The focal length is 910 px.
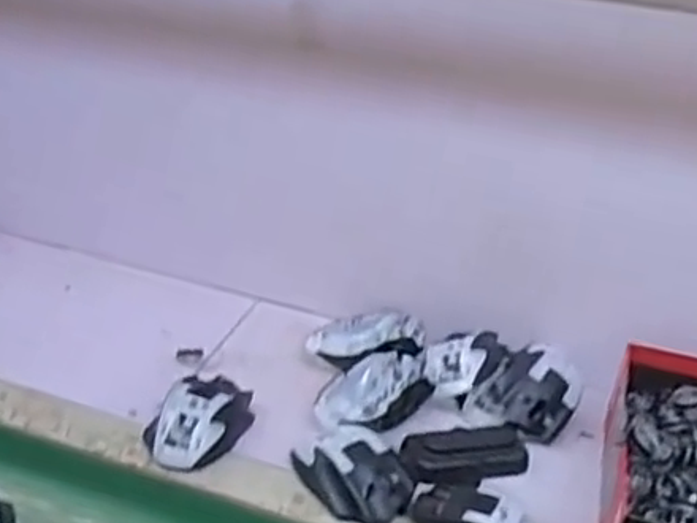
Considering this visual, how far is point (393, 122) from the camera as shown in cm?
118.0

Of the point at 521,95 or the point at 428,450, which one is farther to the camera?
the point at 521,95

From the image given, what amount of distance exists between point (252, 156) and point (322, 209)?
0.117 m

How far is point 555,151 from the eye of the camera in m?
1.173

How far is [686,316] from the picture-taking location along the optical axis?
1139mm

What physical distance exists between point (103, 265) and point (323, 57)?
0.377m

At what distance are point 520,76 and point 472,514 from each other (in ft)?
2.102

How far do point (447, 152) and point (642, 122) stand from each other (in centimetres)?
23.9

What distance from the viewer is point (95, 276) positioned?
1.014 metres

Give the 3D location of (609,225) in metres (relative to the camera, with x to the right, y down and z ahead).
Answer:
(0.331, -0.045, 1.176)

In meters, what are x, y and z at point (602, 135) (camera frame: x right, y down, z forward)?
(0.315, -0.156, 1.148)

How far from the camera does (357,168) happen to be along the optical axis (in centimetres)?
119.5

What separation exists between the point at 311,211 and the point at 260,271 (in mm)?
106

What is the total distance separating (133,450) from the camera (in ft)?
2.529

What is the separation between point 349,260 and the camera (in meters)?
1.222

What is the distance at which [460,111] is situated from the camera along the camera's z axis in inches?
46.21

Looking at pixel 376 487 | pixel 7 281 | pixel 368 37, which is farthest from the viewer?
pixel 368 37

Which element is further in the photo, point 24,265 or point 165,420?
point 24,265

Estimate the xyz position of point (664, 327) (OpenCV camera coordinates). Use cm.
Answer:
(39.4, 8.3, 115.4)

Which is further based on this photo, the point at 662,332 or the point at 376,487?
the point at 662,332

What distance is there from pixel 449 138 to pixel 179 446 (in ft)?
1.957

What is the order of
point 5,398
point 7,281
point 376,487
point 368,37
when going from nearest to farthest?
1. point 376,487
2. point 5,398
3. point 7,281
4. point 368,37

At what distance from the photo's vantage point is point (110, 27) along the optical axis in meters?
1.088
